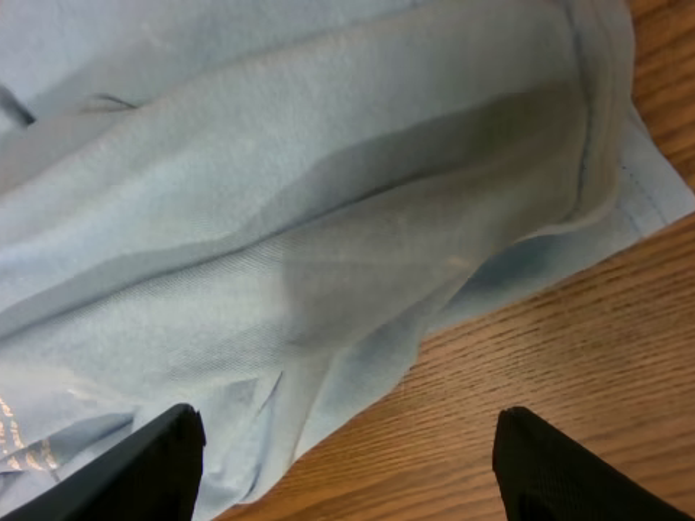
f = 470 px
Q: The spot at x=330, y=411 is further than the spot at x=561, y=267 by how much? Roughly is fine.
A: approx. 33 mm
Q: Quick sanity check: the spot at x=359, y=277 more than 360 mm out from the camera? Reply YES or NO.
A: NO
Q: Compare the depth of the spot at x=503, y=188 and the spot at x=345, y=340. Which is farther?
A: the spot at x=345, y=340
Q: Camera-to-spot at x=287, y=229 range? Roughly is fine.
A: approx. 147 mm
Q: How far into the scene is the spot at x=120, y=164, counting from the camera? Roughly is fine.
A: approx. 145 mm
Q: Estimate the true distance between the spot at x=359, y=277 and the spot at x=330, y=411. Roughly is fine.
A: approx. 66 mm
